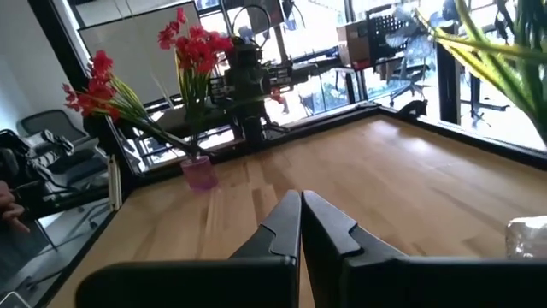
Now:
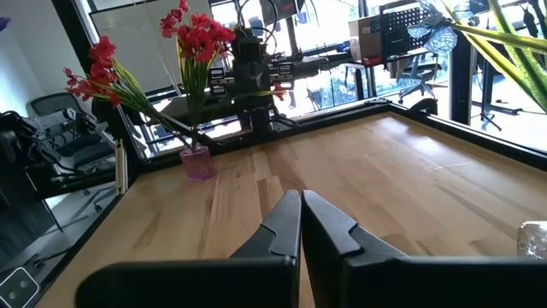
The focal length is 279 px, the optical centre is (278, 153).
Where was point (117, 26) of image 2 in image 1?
[106, 41]
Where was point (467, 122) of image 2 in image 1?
[457, 122]
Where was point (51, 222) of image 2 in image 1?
[45, 241]
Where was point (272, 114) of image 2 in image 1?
[264, 122]
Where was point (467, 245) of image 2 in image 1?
[460, 244]
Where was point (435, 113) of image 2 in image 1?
[424, 114]
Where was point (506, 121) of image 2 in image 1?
[495, 118]
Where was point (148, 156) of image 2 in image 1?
[142, 169]
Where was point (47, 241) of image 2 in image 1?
[41, 262]
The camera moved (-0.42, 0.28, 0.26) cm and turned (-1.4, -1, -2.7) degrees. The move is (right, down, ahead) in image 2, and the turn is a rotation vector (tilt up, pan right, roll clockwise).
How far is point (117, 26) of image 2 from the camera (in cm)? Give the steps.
Same point in image 1: (106, 41)
Lens distortion: small
With the camera's turn undone = (106, 41) rotated by (1.4, 1, 2.7) degrees = (116, 26)
Disparity in x = 116 - 117 = -1 px, too small to triangulate
Depth ≈ 288.6 cm
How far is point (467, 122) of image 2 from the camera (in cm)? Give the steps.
Same point in image 1: (457, 122)
Lens distortion: small
With the camera's turn undone = (457, 122) rotated by (1.4, 1, 2.7) degrees = (466, 123)
Disparity in x = 466 - 467 = -1 px, too small to triangulate
Depth ≈ 239.0 cm
